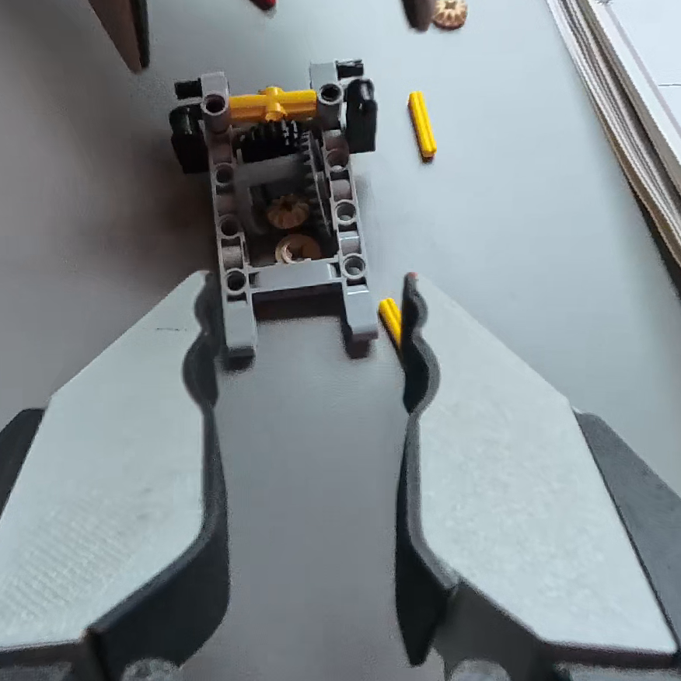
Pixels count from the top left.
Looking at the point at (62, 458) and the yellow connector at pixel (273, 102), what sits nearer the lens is the point at (62, 458).
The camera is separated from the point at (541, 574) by 0.071 m.
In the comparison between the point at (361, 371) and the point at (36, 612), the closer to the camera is the point at (36, 612).
